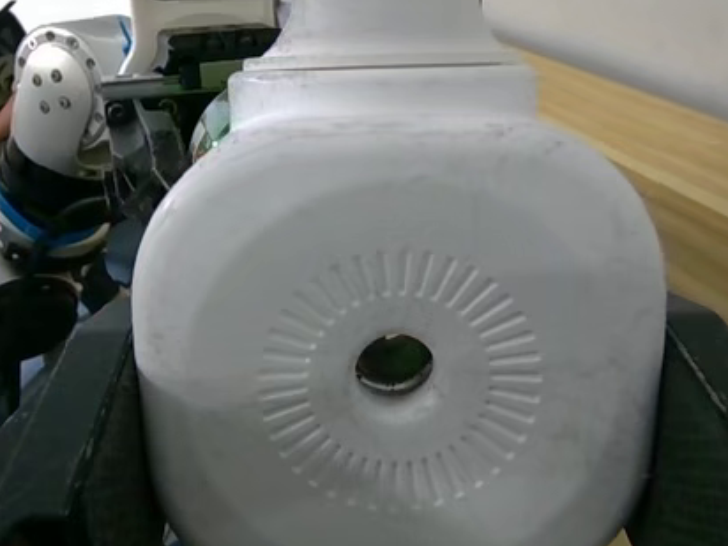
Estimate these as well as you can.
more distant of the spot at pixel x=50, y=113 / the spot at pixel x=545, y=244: The spot at pixel x=50, y=113.
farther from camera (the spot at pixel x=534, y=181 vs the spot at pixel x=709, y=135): The spot at pixel x=709, y=135.
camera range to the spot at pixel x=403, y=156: 6.9 centimetres.
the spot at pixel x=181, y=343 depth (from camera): 7.1 centimetres.
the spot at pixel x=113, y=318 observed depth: 8.0 centimetres.
